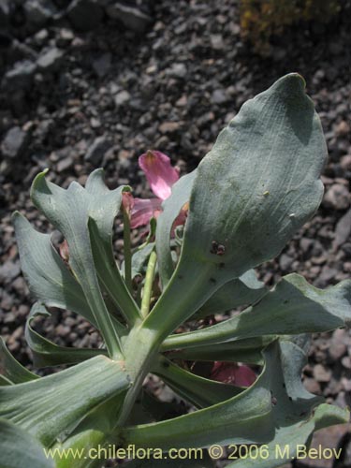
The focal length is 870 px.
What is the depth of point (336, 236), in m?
0.34
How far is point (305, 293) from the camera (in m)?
0.23
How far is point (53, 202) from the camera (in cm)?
24.4
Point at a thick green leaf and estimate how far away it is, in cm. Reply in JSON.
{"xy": [246, 197], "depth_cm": 21.9}
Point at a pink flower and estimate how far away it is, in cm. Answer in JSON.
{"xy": [157, 185], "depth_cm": 27.4}
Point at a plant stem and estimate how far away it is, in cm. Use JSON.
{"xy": [127, 251], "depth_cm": 24.6}
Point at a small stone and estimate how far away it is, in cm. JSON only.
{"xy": [20, 75], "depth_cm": 39.7}
